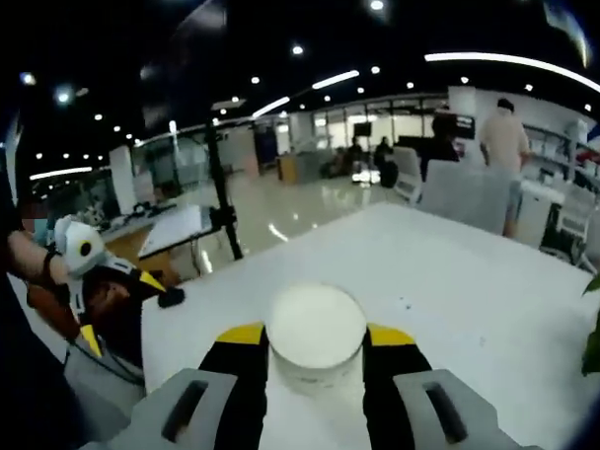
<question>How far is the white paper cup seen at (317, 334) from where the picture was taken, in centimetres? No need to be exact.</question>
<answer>about 9 centimetres</answer>
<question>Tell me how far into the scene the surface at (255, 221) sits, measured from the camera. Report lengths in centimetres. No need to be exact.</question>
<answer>about 356 centimetres</answer>
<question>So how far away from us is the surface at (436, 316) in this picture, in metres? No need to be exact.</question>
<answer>about 0.36 metres</answer>
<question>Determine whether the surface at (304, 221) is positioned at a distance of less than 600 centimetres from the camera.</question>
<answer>yes</answer>
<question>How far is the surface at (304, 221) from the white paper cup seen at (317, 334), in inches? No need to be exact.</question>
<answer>about 126 inches</answer>
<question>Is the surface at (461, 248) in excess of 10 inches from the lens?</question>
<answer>yes</answer>
